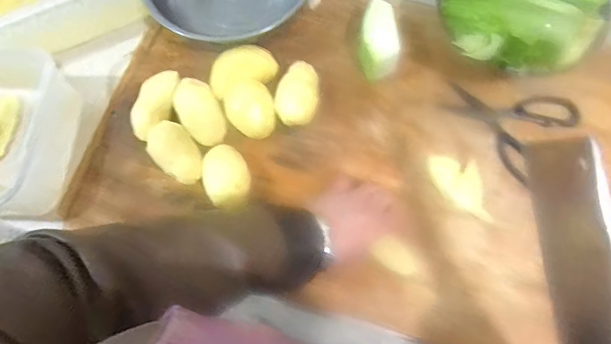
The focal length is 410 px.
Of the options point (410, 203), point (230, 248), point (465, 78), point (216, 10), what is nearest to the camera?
point (230, 248)

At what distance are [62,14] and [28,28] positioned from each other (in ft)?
0.162

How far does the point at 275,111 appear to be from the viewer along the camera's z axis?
51.5 centimetres

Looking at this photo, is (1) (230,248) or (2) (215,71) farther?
(2) (215,71)

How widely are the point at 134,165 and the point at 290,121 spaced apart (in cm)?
21.5

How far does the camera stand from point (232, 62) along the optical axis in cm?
49.6

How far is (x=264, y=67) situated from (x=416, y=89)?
0.207 meters

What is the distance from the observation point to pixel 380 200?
0.443m

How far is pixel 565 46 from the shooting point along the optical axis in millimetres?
454

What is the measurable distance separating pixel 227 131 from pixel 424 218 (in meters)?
0.269

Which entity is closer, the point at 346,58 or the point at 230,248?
the point at 230,248

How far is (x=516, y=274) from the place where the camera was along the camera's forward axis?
0.461m

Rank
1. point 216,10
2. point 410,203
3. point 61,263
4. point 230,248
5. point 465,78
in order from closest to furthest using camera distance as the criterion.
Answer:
1. point 61,263
2. point 230,248
3. point 410,203
4. point 465,78
5. point 216,10

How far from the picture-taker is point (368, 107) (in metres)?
0.543

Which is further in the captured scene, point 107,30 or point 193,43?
point 107,30

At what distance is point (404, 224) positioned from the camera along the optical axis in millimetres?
491

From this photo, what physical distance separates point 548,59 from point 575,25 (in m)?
0.048

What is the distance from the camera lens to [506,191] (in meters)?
0.487

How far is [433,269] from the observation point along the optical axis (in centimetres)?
47.2

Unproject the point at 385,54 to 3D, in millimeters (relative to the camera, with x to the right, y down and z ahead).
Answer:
(102, -149, 517)

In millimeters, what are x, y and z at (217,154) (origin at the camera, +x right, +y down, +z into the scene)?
(-106, -21, 497)

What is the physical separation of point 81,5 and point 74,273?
1.681 ft

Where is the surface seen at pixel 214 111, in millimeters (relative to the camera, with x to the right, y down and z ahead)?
(-116, -76, 523)
